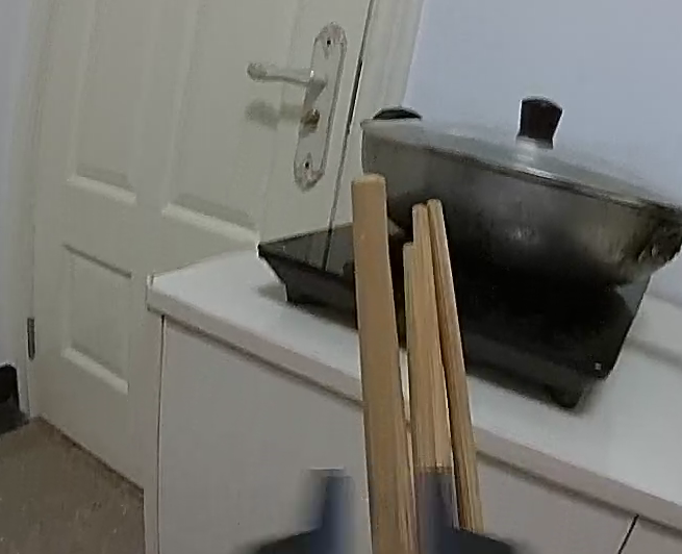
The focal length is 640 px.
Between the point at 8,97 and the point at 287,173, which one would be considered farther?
the point at 8,97

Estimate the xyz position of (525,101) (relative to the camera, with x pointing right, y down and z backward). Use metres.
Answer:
(0.168, -0.164, -0.564)

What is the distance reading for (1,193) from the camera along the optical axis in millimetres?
1421

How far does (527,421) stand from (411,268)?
252mm

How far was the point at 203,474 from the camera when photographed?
1.674 ft

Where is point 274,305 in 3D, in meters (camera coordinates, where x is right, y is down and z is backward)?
(-0.053, 0.022, -0.507)

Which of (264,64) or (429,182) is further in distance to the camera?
(264,64)

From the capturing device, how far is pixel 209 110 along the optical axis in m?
1.08

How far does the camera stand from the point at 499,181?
452 mm

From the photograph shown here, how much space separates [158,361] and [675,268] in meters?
0.63

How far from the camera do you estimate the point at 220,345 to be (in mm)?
475

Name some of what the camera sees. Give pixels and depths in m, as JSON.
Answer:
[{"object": "lidded wok", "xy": [524, 205], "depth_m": 0.452}, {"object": "black induction hob", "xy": [513, 330], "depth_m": 0.435}, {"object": "white counter", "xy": [670, 434], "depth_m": 0.396}]

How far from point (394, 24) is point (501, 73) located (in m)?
0.17

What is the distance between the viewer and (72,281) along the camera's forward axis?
137.8 cm

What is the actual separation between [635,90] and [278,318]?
549 millimetres

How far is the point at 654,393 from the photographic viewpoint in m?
0.46

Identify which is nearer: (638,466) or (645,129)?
(638,466)

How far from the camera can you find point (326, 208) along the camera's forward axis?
0.99 m
